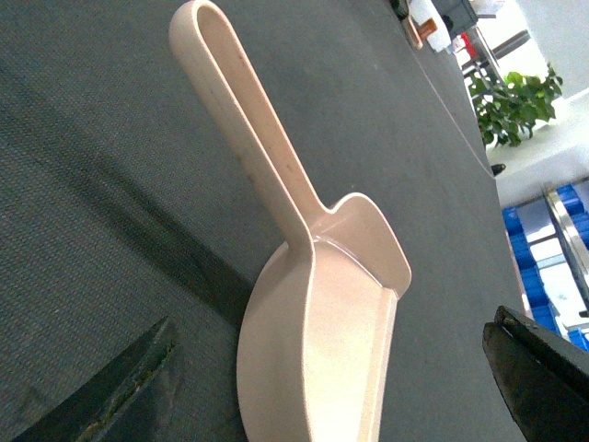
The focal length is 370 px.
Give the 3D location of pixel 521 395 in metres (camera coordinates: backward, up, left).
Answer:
(-0.087, -0.040, -0.051)

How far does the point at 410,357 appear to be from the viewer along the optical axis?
37.5cm

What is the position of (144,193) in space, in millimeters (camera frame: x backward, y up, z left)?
(-213, 20, 93)

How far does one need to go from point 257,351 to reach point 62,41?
0.205 metres

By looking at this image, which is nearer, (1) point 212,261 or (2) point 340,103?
(1) point 212,261

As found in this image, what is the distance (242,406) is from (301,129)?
28.8 centimetres

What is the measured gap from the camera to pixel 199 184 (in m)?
0.246

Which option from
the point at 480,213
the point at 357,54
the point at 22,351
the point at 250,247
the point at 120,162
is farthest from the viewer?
the point at 480,213

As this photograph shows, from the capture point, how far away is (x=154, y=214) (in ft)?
0.698

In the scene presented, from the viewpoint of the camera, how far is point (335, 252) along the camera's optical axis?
1.085 feet

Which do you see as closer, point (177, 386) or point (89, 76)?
point (177, 386)

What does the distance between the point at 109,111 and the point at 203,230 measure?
3.50 inches

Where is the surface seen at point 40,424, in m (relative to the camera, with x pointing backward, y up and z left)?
(-0.064, -0.034, 0.046)

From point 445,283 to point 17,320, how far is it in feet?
1.689

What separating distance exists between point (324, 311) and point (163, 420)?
20.9 cm

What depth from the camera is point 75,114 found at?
0.199 metres

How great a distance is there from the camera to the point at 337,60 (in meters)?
0.587

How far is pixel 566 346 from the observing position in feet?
0.261

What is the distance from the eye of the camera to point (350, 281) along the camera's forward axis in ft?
1.097

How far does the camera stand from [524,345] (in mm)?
86

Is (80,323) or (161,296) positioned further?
(161,296)

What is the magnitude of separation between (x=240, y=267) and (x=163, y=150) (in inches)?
3.56

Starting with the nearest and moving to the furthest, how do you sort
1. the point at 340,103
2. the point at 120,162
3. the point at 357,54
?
1. the point at 120,162
2. the point at 340,103
3. the point at 357,54
